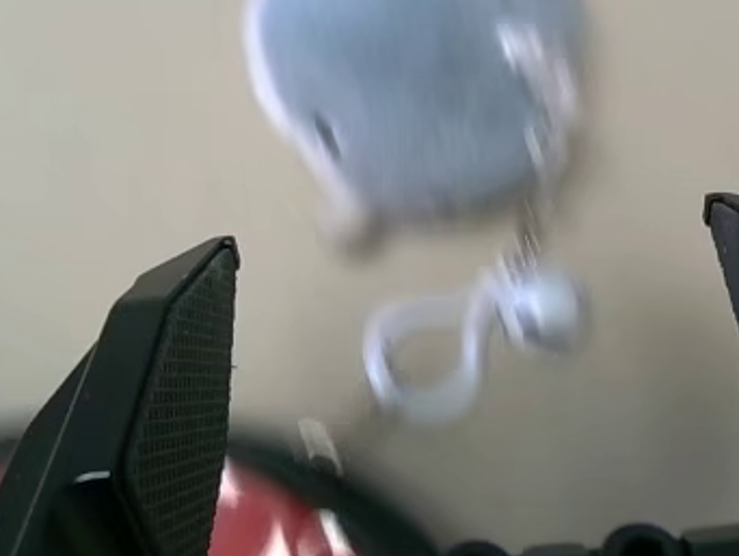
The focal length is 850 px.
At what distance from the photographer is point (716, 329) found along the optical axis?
21.7cm

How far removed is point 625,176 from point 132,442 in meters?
0.178

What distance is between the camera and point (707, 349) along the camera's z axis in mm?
216

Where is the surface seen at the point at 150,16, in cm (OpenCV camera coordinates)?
(-6.5, -7.8, 25.6)

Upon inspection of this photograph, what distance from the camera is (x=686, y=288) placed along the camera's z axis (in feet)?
0.725

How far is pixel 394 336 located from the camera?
0.220 meters

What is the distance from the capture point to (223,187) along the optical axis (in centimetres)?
23.6

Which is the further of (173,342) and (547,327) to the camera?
(547,327)

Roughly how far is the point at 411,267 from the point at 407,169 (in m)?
0.026

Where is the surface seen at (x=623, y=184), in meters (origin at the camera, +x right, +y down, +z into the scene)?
(0.071, -0.026, 0.231)

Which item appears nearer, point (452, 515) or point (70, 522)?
point (70, 522)

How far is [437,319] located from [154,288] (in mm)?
119

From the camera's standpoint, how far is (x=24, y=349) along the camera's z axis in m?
0.223

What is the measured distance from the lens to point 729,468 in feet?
0.675

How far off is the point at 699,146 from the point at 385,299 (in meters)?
0.101

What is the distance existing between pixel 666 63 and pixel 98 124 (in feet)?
0.544

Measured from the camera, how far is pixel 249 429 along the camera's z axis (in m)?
0.216

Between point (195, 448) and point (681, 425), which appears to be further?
point (681, 425)

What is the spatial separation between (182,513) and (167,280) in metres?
0.030

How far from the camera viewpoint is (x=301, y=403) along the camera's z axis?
216mm

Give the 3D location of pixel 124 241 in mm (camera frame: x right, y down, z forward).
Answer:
(-64, -10, 233)
